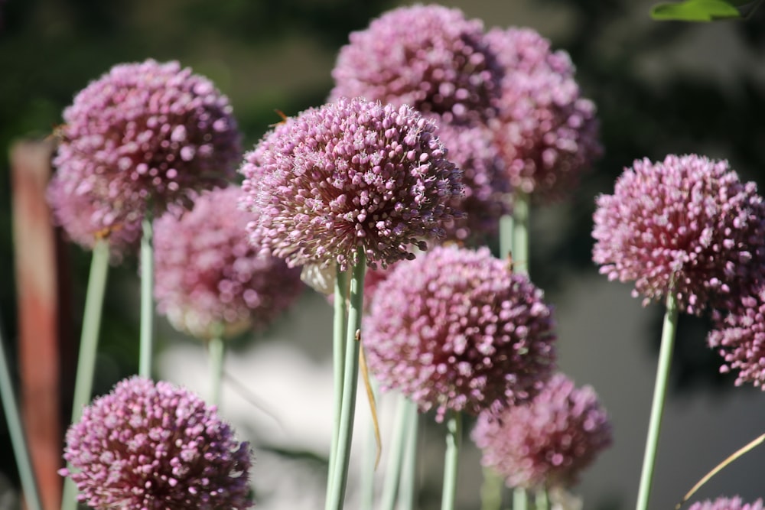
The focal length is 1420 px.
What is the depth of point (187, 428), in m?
0.520
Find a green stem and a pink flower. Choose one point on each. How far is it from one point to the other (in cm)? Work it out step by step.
Green stem: at (338, 363), depth ~ 53.0 cm
Pink flower: at (460, 332), depth ~ 56.0 cm
Gap across the image ~ 4.8 cm
Depth gap = 56.0 - 53.0 = 3.0 cm
Distance = sqrt(gap across the image**2 + depth gap**2) = sqrt(4.8**2 + 3.0**2) = 5.7 cm
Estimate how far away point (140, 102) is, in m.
0.625
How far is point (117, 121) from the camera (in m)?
0.628
